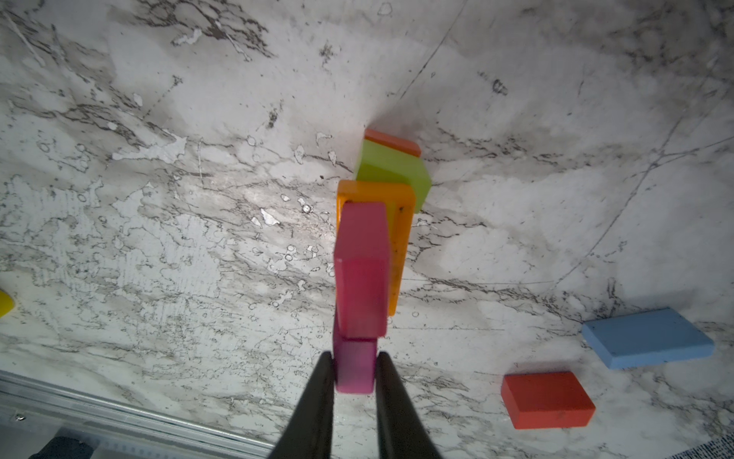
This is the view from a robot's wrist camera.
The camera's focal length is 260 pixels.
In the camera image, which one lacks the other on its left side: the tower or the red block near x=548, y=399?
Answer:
the tower
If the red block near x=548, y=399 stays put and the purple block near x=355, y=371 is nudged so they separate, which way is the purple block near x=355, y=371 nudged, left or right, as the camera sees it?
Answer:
left
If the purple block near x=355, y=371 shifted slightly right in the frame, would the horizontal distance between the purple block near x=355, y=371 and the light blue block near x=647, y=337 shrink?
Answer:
yes
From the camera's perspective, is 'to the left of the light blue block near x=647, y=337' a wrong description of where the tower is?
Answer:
no
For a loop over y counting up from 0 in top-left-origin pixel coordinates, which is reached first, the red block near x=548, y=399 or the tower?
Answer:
the tower
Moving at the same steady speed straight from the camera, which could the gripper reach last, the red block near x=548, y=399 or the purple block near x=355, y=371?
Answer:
the red block
